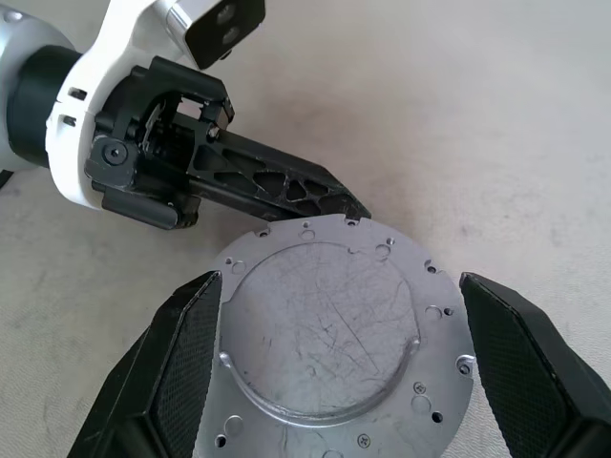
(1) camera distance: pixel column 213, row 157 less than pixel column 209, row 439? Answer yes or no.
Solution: no
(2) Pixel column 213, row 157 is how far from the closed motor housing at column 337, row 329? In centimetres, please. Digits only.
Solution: 5.9
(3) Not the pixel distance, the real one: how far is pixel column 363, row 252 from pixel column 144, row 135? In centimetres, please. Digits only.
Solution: 6.9
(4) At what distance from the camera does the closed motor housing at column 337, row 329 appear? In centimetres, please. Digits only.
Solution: 9.7
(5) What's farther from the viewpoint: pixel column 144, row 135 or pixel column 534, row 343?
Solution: pixel column 144, row 135
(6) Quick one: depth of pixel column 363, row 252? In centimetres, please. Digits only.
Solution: 10.9
